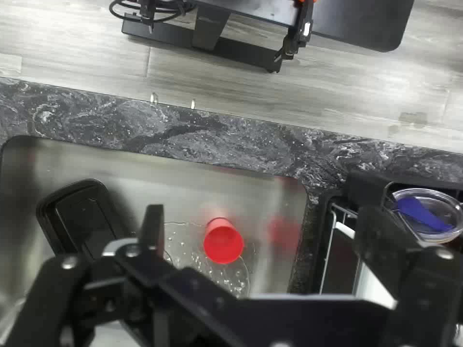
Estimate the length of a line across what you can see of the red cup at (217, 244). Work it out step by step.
True span ≈ 7.5 cm
Edge pixels: (205, 253), (236, 230)
Span in the image = √((236 - 205)² + (253 - 230)²) = 39 px
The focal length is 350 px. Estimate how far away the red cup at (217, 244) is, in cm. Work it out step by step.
Distance from the camera = focal length × true span / span in the image = 350 × 7.5 / 39 = 67.3 cm
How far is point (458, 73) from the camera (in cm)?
143.8
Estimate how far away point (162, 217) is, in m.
0.144
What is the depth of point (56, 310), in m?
0.088
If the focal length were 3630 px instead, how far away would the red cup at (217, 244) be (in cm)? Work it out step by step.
Distance from the camera = focal length × true span / span in the image = 3630 × 7.5 / 39 = 698.1 cm
